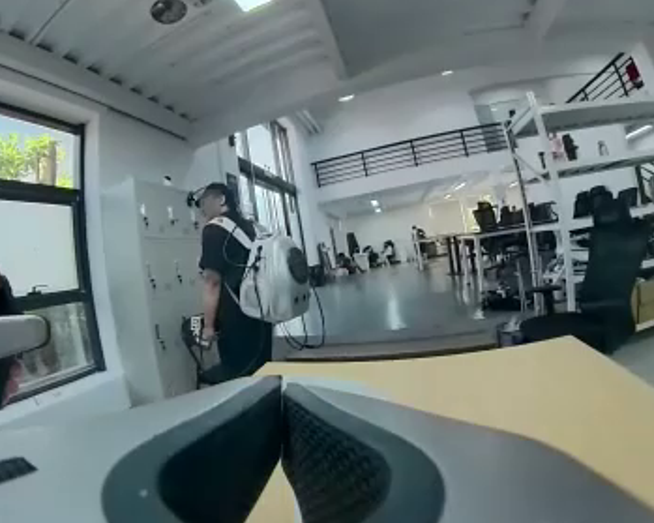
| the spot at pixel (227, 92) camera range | 7.8ft |
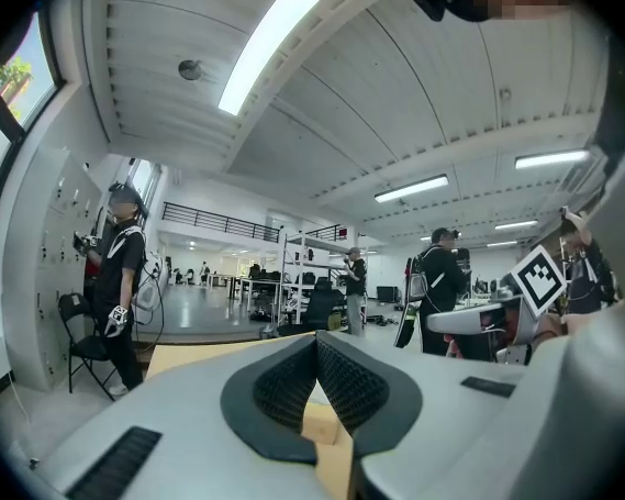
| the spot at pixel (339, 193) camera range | 9.6ft |
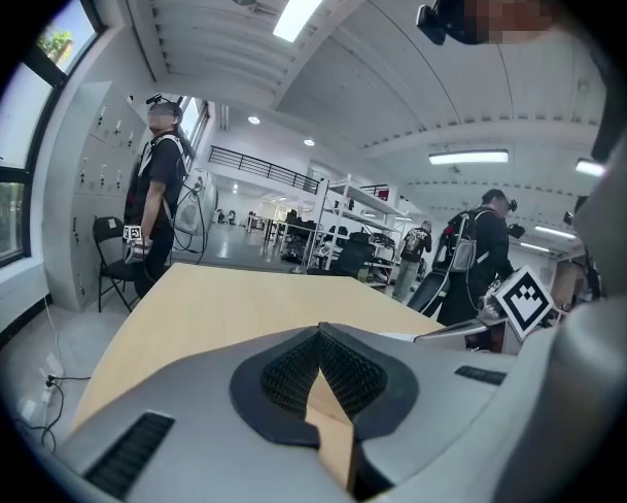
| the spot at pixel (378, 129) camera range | 6.4ft |
